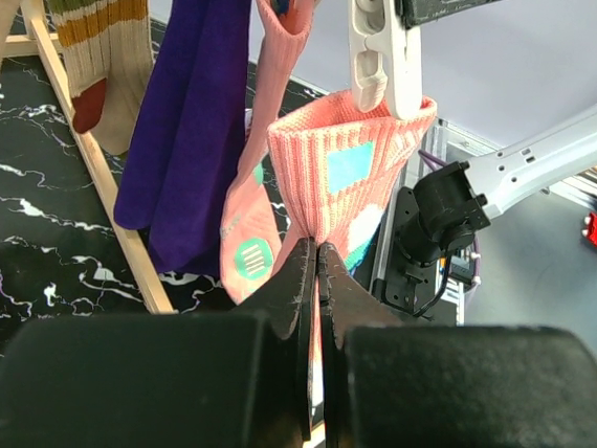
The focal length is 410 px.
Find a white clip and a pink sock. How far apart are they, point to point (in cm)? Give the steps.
White clip: pixel (387, 68), depth ≈ 12.6 cm
Pink sock: pixel (339, 157), depth ≈ 14.0 cm
Difference across the image ≈ 3.0 cm
Depth difference = 14.0 − 12.6 = 1.4 cm
Total distance = √(difference across the image² + depth difference²) = √(3.0² + 1.4²) = 3.3 cm
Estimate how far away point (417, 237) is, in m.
0.527
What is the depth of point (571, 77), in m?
0.657
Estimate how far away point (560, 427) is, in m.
0.029
